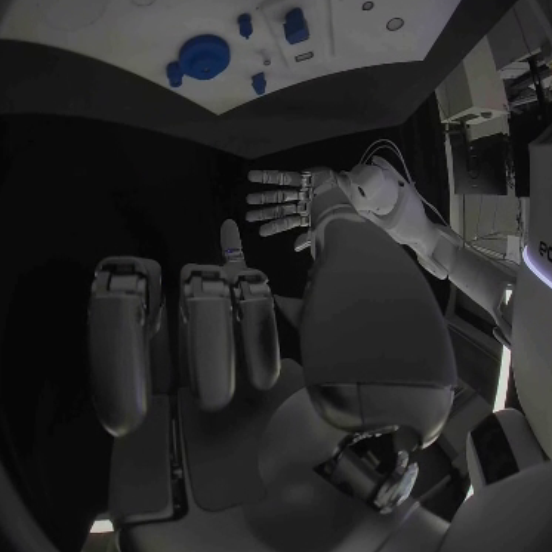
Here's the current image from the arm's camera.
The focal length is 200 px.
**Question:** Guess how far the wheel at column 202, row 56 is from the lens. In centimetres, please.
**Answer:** ~15.4 cm

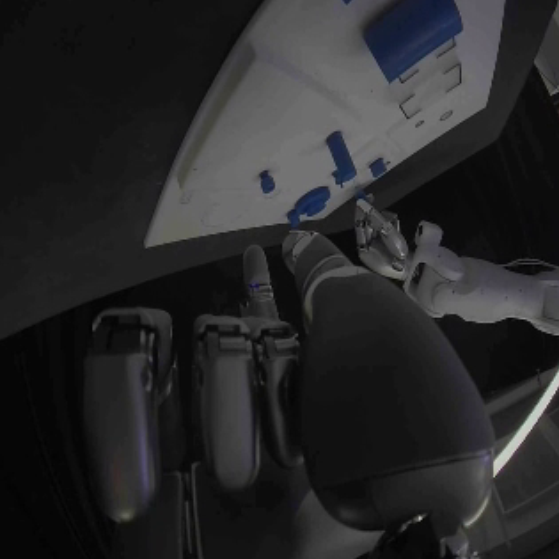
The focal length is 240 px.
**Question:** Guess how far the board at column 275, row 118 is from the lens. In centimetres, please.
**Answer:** ~16.0 cm

